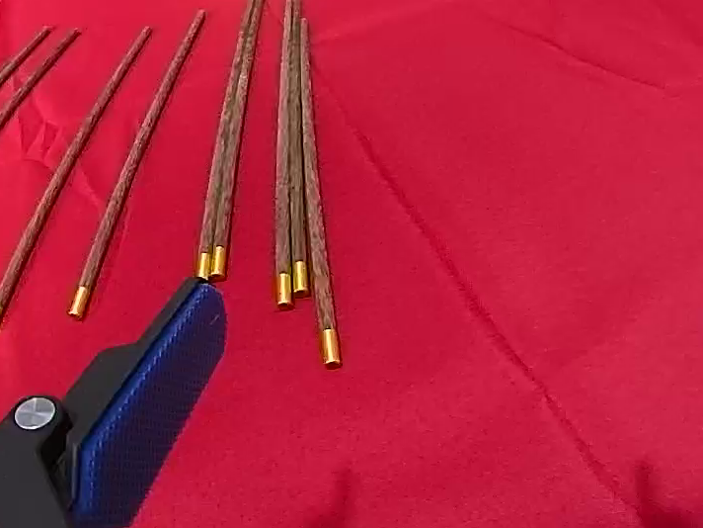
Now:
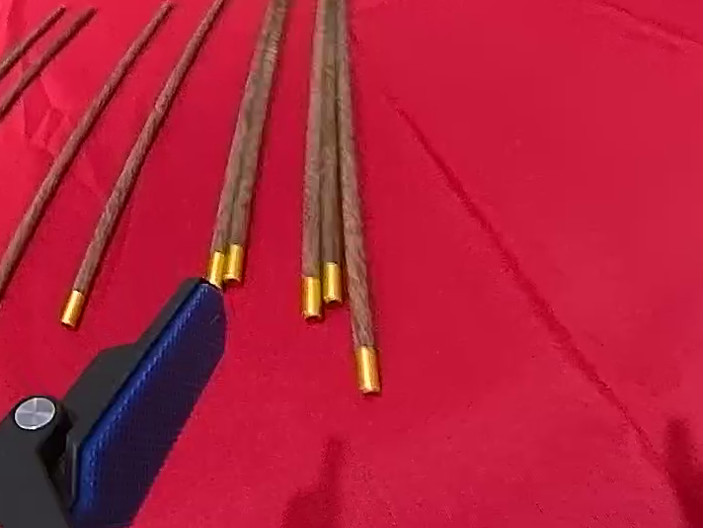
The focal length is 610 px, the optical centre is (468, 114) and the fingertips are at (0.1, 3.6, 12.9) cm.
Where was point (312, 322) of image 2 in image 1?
[284, 309]
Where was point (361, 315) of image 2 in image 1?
[324, 303]
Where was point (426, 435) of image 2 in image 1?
[380, 402]
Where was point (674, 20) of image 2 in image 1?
[604, 53]
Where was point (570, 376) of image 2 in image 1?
[498, 357]
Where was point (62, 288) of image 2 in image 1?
[67, 287]
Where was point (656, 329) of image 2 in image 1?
[574, 322]
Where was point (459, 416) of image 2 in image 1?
[405, 386]
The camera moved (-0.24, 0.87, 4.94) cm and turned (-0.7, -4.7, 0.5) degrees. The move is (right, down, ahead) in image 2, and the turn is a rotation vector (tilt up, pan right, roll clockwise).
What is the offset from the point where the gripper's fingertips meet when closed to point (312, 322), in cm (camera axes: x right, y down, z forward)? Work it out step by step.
Match in image 1: (284, 309)
Lens distortion: too large to triangulate
Depth by eye ≈ 20.5 cm
Right of the camera ≈ -5.6 cm
Down from the camera ≈ 7.5 cm
Offset = (right, down, depth) - fingertips = (-5.6, 7.5, 20.5) - (0.1, 3.6, 12.9) = (-5.7, 3.9, 7.6) cm
Between the fingers? no
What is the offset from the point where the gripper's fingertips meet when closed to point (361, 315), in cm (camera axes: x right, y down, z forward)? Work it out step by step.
Match in image 1: (324, 303)
Lens distortion: too large to triangulate
Depth by eye ≈ 20.3 cm
Right of the camera ≈ -3.7 cm
Down from the camera ≈ 7.0 cm
Offset = (right, down, depth) - fingertips = (-3.7, 7.0, 20.3) - (0.1, 3.6, 12.9) = (-3.8, 3.4, 7.4) cm
Between the fingers? no
